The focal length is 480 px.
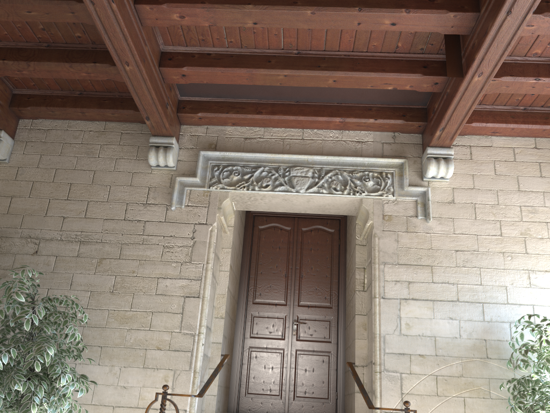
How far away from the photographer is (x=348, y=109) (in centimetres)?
399

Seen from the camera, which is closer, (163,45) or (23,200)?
(163,45)

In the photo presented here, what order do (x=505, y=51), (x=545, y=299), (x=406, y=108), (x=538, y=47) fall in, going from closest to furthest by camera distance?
(x=505, y=51) < (x=538, y=47) < (x=545, y=299) < (x=406, y=108)

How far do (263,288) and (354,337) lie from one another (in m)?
1.26

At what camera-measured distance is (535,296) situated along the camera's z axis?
358 centimetres

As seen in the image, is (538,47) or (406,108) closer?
(538,47)

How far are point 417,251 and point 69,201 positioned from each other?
2.88m

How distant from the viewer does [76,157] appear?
412 cm

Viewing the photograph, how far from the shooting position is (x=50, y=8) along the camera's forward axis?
9.85 ft

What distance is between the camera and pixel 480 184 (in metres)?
3.91

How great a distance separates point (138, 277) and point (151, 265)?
0.44ft

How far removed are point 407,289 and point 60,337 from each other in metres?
2.53

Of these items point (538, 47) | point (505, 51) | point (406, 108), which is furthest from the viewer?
point (406, 108)

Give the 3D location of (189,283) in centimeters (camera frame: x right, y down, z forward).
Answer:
(-66, 43, 370)

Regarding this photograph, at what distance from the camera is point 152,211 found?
3.92 m

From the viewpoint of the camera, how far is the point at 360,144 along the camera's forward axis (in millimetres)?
4073

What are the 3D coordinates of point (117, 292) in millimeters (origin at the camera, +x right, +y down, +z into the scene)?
(-1224, 493, 3693)

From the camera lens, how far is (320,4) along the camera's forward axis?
2886 mm

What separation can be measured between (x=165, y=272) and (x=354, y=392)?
5.84ft

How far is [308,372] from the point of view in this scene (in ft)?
15.0

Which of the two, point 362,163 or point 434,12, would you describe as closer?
point 434,12

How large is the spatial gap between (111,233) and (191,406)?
1.51m

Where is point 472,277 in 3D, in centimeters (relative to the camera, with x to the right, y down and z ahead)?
(151, 37, 364)
